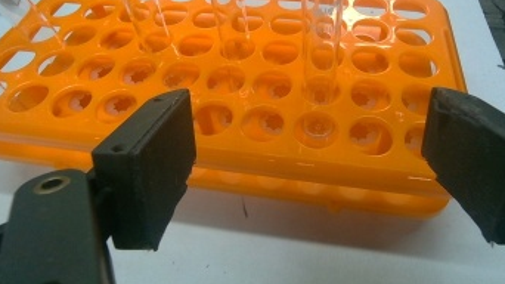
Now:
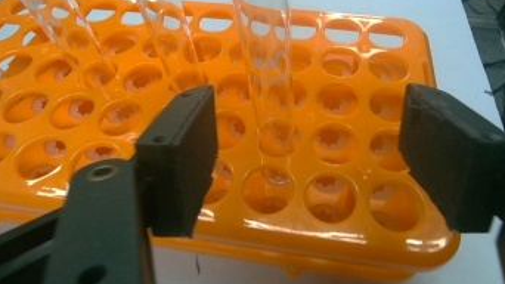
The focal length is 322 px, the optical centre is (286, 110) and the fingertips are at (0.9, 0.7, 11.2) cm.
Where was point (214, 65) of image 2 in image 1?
[260, 34]
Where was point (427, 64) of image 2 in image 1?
[448, 32]
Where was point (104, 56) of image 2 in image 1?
[163, 27]
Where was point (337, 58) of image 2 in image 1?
[366, 30]
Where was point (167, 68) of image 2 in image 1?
[220, 37]
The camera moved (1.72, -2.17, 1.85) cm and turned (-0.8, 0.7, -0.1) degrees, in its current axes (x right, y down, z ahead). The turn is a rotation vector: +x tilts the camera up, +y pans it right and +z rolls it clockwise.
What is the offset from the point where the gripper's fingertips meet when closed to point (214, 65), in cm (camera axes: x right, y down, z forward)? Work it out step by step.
In image 1: (260, 34)
Lens distortion: small
Corrected for the turn = (260, 34) rotated by (0.8, -0.7, 0.1) degrees = (256, 29)
Disparity in x = 256 - 214 = 42 px
Pixels from centre = 256 - 286 = -30 px
Depth = (focal length * move right - pixels from centre * move ahead) / disparity = (322 * 1.72 - (-30) * 1.85) / 42 = (553.84 - (-55.5)) / 42 = 609.34 / 42 = 14.5 cm
Right of the camera = (x - centre x) * depth / focal length = (214 - 286) * 14.5 / 322 = -3.2 cm
Down from the camera = (y - centre y) * depth / focal length = (65 - 110) * 14.5 / 322 = -2.0 cm
From the fingertips = (right, down, depth) - fingertips = (-3.2, -2.0, 14.5) - (0.9, 0.7, 11.2) = (-4.1, -2.7, 3.3) cm
Would closing now pinch that exact spot? no
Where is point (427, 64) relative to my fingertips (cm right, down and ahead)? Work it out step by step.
In image 1: (448, 32)
Lens distortion: small
Corrected for the turn = (448, 32) rotated by (0.8, -0.7, 0.1) degrees = (444, 28)
Disparity in y = 28 - 64 = -36 px
Pixels from centre = 28 - 110 = -82 px
Depth = (focal length * move down - pixels from centre * move ahead) / disparity = (322 * (-2.17) - (-82) * 1.85) / (-36) = (-698.74 - (-151.7)) / (-36) = -547.04 / (-36) = 15.2 cm
Right of the camera = (x - centre x) * depth / focal length = (427 - 286) * 15.2 / 322 = 6.7 cm
Down from the camera = (y - centre y) * depth / focal length = (64 - 110) * 15.2 / 322 = -2.2 cm
From the fingertips = (right, down, depth) - fingertips = (6.7, -2.2, 15.2) - (0.9, 0.7, 11.2) = (5.8, -2.9, 4.0) cm
Would closing now pinch that exact spot? no
